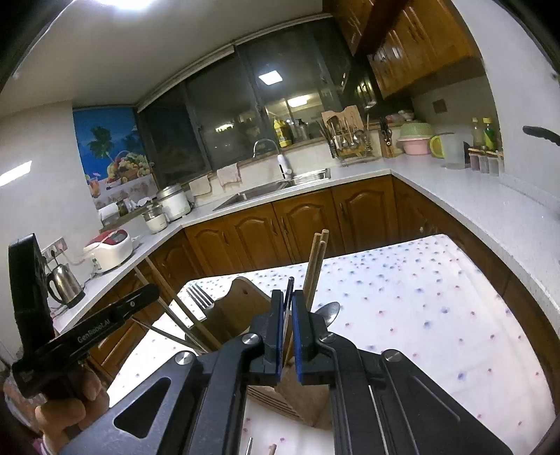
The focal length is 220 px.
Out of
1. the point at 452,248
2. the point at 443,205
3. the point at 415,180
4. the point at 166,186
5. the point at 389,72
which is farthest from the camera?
the point at 166,186

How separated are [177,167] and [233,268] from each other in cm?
132.4

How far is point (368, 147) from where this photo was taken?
1.309 meters

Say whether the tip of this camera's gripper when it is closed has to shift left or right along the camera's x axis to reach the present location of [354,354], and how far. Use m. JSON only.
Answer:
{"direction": "right", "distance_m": 0.024}

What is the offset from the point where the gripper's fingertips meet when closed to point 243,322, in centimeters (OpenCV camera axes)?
(-5.0, 6.1, 11.2)

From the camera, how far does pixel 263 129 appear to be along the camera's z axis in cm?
169.0

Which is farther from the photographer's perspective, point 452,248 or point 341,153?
point 341,153

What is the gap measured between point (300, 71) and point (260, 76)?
13.92 inches

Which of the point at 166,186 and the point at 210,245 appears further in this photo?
the point at 166,186

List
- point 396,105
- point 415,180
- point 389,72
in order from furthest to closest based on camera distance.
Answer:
point 396,105
point 389,72
point 415,180

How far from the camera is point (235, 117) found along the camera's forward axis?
1.698m

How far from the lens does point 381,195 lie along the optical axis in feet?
3.601

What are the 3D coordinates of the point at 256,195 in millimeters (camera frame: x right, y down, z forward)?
(-201, -327, 1532)

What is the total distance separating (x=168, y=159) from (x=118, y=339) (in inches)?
74.01

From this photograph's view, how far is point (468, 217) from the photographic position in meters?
0.370

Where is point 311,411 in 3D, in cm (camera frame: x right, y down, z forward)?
(3.0, 19.0, 18.2)

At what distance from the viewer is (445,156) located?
0.715 m

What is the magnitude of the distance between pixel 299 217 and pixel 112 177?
5.692 feet

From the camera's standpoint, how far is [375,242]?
1.233 metres

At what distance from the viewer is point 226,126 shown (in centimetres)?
175.1

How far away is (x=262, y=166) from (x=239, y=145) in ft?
1.211

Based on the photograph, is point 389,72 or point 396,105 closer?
point 389,72

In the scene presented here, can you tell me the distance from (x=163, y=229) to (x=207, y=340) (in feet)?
5.059

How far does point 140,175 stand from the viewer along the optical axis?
179.9cm

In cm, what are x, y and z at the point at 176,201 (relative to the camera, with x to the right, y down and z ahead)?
(-90.7, -32.5, 163.6)

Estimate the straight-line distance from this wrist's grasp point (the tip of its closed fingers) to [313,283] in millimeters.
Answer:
20

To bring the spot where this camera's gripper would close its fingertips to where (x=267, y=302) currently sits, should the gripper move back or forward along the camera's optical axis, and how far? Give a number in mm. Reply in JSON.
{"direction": "forward", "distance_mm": 68}
